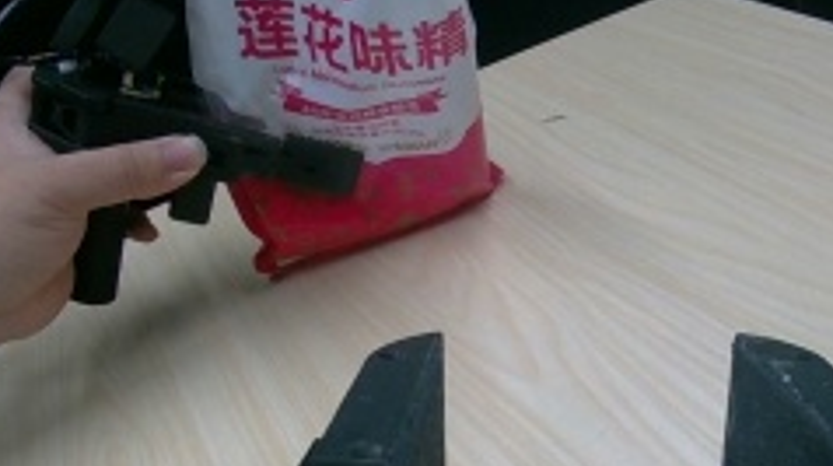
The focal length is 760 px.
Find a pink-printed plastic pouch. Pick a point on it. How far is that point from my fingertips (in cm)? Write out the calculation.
Where the fingertips would meet: at (583, 390), depth ≈ 11.2 cm
Pink-printed plastic pouch: at (327, 12), depth ≈ 32.2 cm
Ahead = object depth − fingertip depth = 32.2 − 11.2 = 21.0 cm
Right of the fingertips ≈ -9.2 cm
Down from the fingertips ≈ -14.8 cm
Straight-line distance = √(ahead² + right² + down²) = √(21.0² + (-9.2)² + (-14.8)²) = 27.3 cm
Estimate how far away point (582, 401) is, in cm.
31.3
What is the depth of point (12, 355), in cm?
39.8
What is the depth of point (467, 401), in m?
0.32
